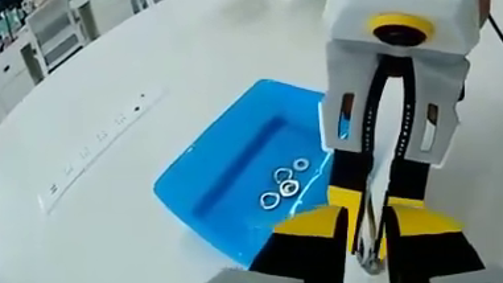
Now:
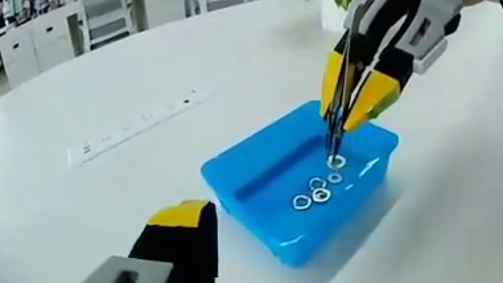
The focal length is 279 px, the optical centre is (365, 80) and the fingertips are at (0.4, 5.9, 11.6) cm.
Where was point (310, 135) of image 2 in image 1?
[268, 118]
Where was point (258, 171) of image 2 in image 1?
[216, 173]
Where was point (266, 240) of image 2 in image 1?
[235, 255]
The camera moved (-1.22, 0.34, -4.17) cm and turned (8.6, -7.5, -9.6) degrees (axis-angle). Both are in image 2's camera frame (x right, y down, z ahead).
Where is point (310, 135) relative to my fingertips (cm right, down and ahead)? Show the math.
Match in image 1: (268, 118)
Lens distortion: too large to triangulate
Estimated depth ≈ 34.0 cm
Right of the camera ≈ -6.8 cm
Down from the camera ≈ 6.9 cm
From the fingertips = (right, down, depth) - fingertips = (-6.8, 6.9, 34.0) - (0.4, 5.9, 11.6) = (-7.2, 1.0, 22.4) cm
Between the fingers? no
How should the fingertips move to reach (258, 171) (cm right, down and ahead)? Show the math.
Match in image 1: (216, 173)
Lens distortion: too large to triangulate
Estimated depth ≈ 27.7 cm
Right of the camera ≈ -11.6 cm
Down from the camera ≈ 9.9 cm
From the fingertips = (right, down, depth) - fingertips = (-11.6, 9.9, 27.7) - (0.4, 5.9, 11.6) = (-12.0, 4.0, 16.1) cm
Between the fingers? no
